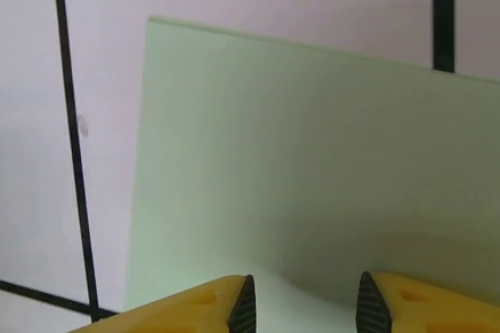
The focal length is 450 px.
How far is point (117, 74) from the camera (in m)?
0.116
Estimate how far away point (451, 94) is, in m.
0.081
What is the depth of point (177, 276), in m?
0.117
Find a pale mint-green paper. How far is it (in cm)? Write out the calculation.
Location: (296, 164)
Edges: (353, 299), (372, 59)
Size in the image = √((372 - 353)² + (299 - 59)²) = 241 px
Real size ≈ 5.0 cm
Distance from the camera = focal length · real size / size in the image = 450 · 5.0 / 241 = 9.3 cm
